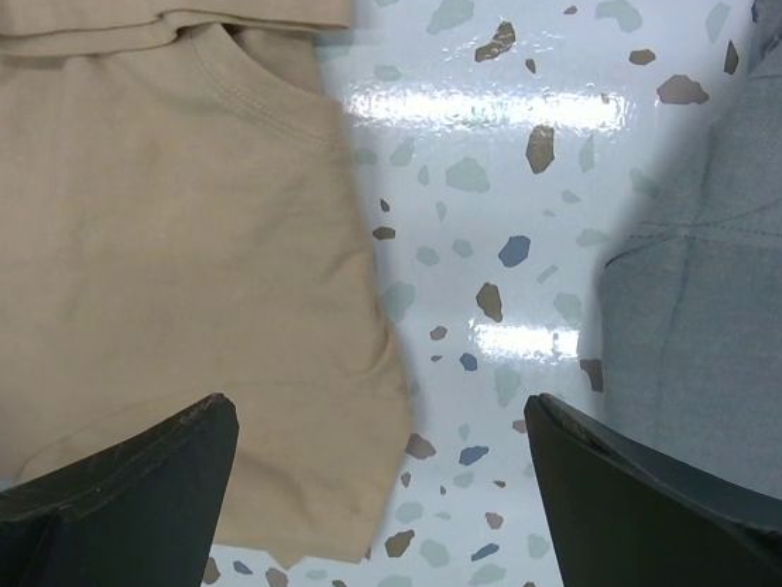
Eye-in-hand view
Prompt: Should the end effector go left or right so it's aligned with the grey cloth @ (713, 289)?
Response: right

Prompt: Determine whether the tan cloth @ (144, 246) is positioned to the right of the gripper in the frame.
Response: No.

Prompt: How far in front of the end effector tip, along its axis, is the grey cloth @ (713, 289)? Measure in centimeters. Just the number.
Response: 7.7

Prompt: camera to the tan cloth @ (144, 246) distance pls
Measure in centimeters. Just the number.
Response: 26.5

